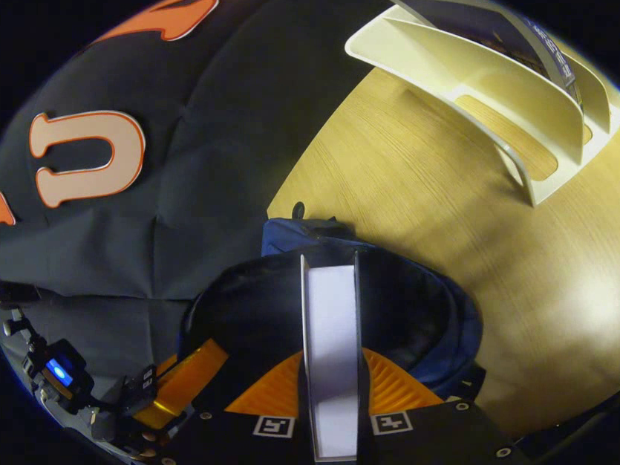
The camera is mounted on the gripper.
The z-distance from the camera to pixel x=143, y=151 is 381 mm.
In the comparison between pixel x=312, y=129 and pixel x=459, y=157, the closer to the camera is pixel x=459, y=157.
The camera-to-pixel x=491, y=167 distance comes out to 226 mm.
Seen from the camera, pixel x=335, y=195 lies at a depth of 476 mm.
